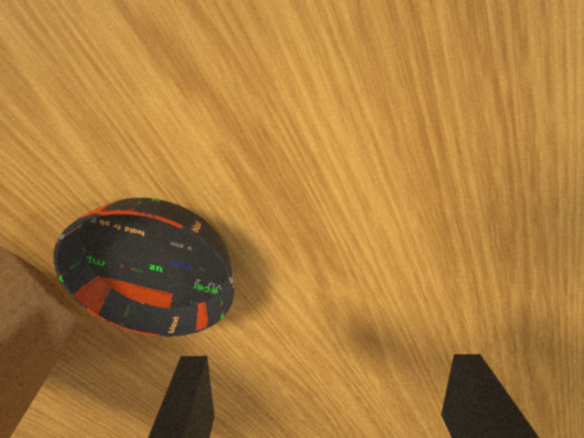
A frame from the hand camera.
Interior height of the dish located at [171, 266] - 1.1cm
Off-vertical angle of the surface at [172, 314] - 18 degrees
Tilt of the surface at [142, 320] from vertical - 14 degrees
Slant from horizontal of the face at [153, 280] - 0 degrees
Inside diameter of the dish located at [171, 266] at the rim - 5.8cm
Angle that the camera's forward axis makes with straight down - 36 degrees
